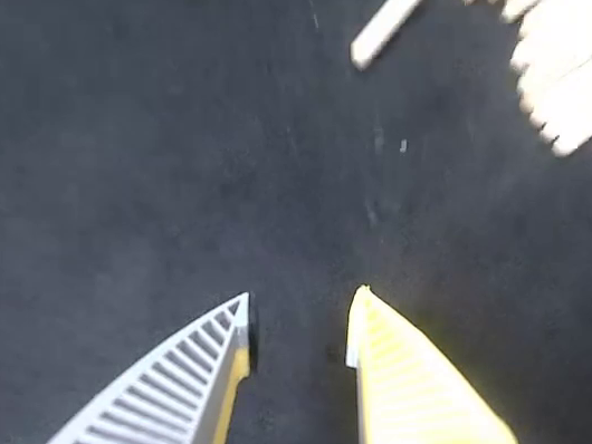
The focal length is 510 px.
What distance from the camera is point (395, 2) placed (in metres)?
0.162

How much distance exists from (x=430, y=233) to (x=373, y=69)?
0.180ft

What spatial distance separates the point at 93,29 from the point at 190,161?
0.061 meters

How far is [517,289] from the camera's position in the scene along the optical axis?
0.485 ft

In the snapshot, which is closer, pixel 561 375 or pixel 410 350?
pixel 410 350

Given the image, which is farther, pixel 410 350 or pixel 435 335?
pixel 435 335

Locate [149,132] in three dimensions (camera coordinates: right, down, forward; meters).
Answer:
(-0.049, -0.030, 0.169)

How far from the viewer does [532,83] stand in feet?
0.496

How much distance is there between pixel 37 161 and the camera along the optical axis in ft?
0.566

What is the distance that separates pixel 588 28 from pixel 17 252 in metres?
0.190

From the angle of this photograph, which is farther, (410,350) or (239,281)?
(239,281)

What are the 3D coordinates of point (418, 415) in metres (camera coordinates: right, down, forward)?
(0.021, 0.034, 0.090)

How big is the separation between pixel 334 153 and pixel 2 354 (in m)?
0.127

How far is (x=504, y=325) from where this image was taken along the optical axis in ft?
0.482

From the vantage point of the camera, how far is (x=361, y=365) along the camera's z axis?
0.108m

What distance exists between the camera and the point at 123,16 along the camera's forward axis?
0.177m

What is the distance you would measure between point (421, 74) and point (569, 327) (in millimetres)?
86

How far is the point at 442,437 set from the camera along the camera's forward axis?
3.32 inches

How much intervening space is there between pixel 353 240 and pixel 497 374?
2.17 inches

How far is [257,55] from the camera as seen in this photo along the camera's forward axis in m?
0.168

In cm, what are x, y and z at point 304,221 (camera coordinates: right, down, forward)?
(0.3, 0.0, 15.8)
